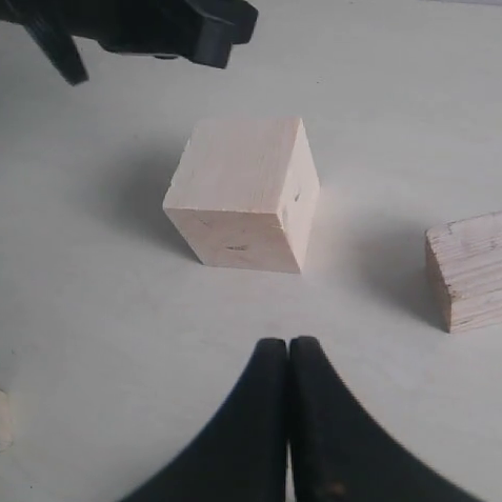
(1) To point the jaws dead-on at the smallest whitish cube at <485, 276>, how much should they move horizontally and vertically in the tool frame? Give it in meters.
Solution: right 0.116 meters; down 0.052 meters
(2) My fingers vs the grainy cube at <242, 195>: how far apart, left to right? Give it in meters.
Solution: left 0.023 meters
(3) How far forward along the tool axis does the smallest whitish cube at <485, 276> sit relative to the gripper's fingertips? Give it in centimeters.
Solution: roughly 16.5 centimeters
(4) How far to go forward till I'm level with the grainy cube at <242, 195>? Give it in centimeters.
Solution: roughly 21.3 centimeters
